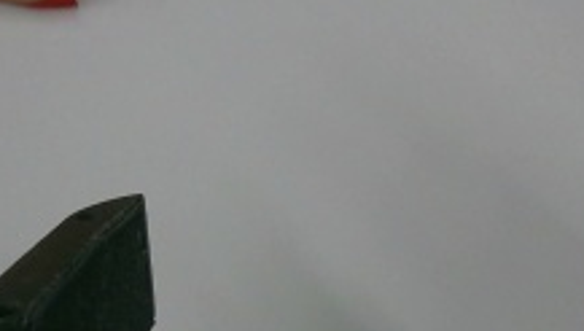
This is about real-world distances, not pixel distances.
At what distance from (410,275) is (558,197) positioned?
6.2 cm

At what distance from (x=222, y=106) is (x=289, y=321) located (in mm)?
79

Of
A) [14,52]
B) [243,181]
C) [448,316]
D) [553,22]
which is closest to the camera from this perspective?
[448,316]

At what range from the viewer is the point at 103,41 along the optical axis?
8.49 inches

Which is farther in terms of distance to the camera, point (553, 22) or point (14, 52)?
point (553, 22)

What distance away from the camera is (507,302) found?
0.167 meters

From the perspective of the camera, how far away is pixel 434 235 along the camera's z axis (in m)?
0.179

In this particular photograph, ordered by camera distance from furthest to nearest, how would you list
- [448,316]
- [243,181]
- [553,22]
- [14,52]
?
[553,22] → [14,52] → [243,181] → [448,316]

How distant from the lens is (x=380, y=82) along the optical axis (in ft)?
0.704

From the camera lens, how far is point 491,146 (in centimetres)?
20.1

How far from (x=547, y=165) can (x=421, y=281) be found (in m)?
0.067

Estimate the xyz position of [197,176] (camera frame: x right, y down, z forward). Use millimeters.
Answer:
(-29, 4, 185)

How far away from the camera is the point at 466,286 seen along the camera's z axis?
6.67 inches

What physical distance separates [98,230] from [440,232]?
12.1 centimetres

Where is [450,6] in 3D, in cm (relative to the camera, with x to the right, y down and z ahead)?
(6.6, -6.6, 24.2)

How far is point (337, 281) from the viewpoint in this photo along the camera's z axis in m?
0.168

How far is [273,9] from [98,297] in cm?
17.3

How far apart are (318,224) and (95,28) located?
0.113m

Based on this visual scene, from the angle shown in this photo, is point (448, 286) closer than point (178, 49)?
Yes

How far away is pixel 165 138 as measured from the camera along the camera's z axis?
0.193m

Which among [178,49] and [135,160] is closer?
[135,160]

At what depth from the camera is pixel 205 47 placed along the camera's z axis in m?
0.218

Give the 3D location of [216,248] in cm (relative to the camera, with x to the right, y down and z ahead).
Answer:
(-2.2, 2.4, 17.1)
